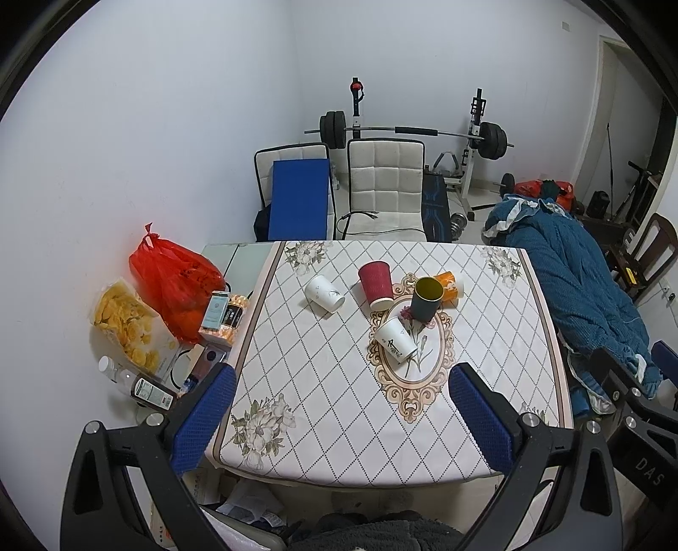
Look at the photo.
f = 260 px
Q: Would the white cup near <324, 293> have to move rightward in the image to sit directly above or below the orange cup near <450, 284>?
(A) yes
(B) no
A: (A)
Q: Pushing the snack bag near <127, 326> from its right side in the image, would it travel toward the edge or the middle of the photo?
(A) the middle
(B) the edge
A: (B)
Q: Does the orange cup near <450, 284> come after or before the image centre in a right-to-left scan?
(A) after
(B) before
A: (B)
Q: Along the image's horizontal, which way should someone push the dark green cup near <426, 298> to move it toward the white cup near <324, 293>, left or right?
(A) left
(B) right
A: (A)
